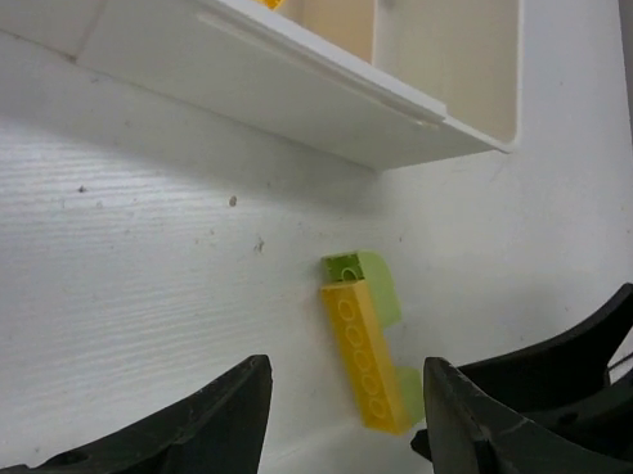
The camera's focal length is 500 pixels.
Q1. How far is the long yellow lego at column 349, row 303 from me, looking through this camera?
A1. 11.2 inches

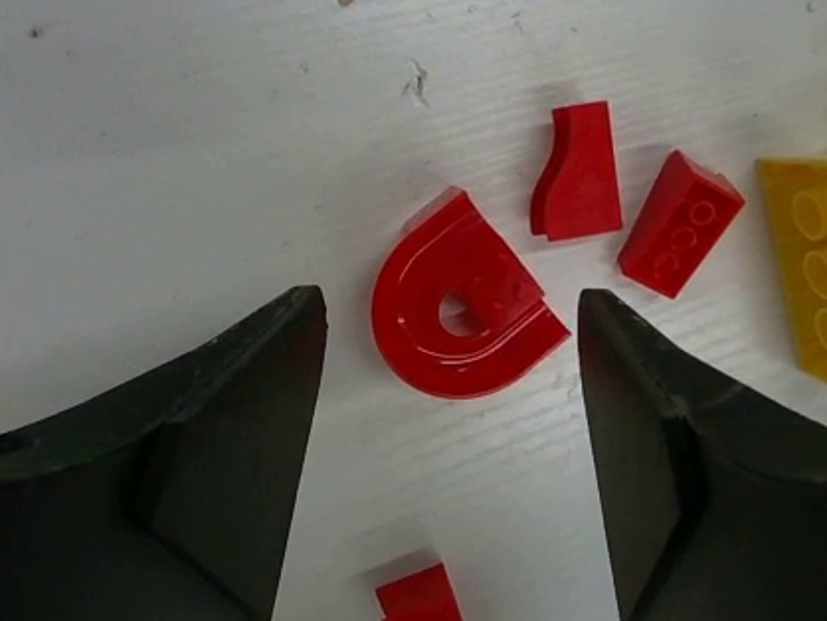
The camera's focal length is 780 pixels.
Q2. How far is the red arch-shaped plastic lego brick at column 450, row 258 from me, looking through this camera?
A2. 7.0 inches

